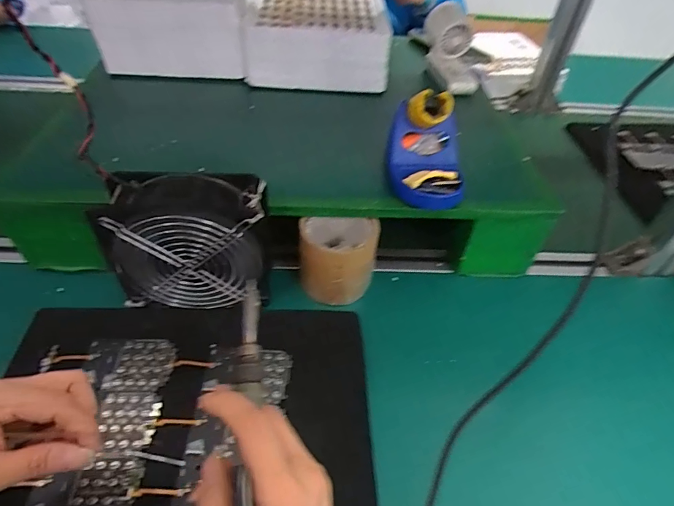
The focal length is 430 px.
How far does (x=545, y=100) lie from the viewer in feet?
2.640

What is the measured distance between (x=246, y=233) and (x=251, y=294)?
8.4 cm

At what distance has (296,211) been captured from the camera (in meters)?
0.454

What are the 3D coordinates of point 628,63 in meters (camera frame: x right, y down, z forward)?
(0.670, -0.435, 0.980)

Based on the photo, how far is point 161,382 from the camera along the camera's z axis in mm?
401

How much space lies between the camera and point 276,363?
424 mm

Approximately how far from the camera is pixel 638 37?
1082 millimetres

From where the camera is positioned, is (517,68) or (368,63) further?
(517,68)

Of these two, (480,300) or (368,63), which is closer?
(480,300)

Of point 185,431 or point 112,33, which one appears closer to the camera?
point 185,431

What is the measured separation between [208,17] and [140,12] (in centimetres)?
9.1

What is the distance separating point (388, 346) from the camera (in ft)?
1.830

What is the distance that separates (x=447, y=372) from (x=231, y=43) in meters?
0.541

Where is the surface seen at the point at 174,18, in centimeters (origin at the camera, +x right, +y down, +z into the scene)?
(-21.4, -31.0, 56.5)

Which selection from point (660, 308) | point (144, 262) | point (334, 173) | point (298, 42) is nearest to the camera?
point (144, 262)

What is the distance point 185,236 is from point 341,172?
1.183 ft

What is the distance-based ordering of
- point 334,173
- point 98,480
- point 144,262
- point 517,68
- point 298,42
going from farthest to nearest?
point 517,68 → point 334,173 → point 298,42 → point 144,262 → point 98,480

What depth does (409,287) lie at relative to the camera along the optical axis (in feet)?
1.781

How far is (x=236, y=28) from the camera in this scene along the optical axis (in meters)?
0.582

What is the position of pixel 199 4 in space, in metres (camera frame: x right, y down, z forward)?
(-0.177, -0.320, 0.552)

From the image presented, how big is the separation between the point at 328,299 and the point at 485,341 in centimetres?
21.3

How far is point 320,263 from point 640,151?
2.023ft

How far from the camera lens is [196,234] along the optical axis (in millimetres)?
392
